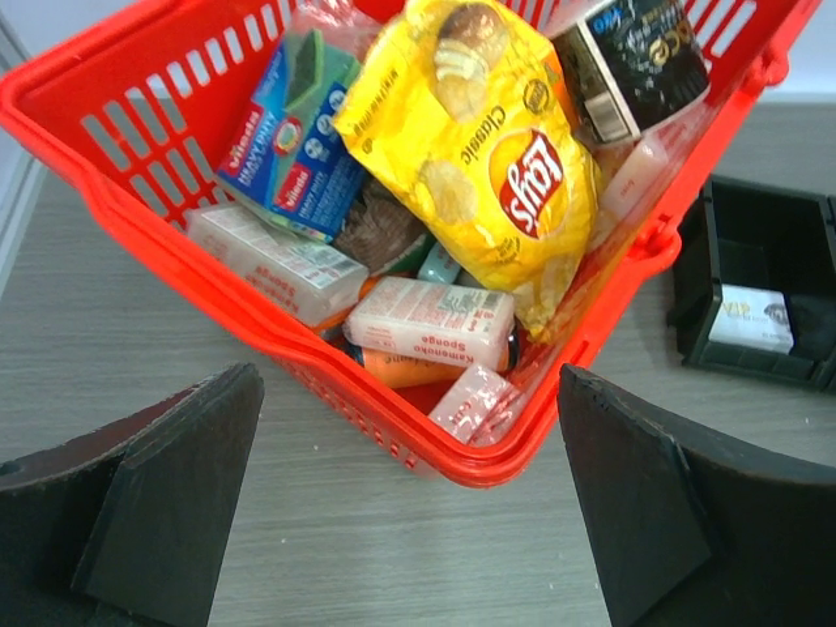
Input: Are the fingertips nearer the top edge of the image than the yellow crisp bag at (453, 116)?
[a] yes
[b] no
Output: [b]
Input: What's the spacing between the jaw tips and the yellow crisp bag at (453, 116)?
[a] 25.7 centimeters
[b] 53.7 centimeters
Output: [a]
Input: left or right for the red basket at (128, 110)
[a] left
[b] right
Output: [a]
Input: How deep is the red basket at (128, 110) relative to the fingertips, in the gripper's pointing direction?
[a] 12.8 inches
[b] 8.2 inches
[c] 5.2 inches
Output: [b]
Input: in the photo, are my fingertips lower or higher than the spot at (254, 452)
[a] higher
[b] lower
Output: [a]
